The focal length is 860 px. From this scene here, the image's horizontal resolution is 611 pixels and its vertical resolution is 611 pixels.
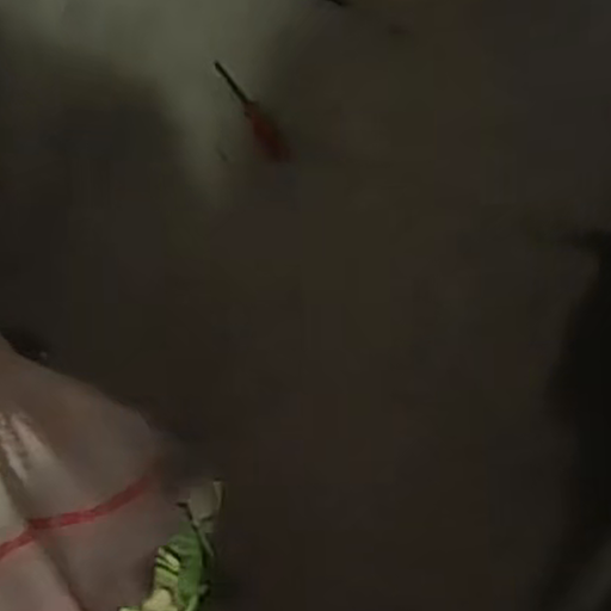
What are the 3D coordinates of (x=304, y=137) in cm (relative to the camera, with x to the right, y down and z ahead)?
(0.0, -26.5, 141.1)

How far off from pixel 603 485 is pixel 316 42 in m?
0.841

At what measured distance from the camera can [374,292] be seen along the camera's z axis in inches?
55.41

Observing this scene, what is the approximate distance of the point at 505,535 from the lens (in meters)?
1.354

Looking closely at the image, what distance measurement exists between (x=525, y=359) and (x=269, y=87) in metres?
0.600

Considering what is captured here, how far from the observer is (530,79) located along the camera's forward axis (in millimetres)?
1375

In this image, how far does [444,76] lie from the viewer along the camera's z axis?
1.400 metres

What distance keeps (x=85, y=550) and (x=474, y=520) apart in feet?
2.534

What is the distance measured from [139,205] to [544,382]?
0.710 metres

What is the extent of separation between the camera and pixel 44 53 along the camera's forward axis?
1371 mm

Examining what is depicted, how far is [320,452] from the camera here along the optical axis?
1375 mm

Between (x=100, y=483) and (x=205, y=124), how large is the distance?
786mm

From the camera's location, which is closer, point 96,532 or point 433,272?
point 96,532

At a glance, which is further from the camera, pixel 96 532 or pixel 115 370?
pixel 115 370

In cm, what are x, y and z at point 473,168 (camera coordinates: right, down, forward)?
(26.7, -21.5, 139.2)

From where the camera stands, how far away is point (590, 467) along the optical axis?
4.459 ft

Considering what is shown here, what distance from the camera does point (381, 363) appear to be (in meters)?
1.401

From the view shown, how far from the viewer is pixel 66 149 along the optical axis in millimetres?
1393

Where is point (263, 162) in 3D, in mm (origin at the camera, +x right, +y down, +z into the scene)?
(-67, -226, 1413)

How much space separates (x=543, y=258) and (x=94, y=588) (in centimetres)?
89.9

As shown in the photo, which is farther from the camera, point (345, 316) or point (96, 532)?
point (345, 316)
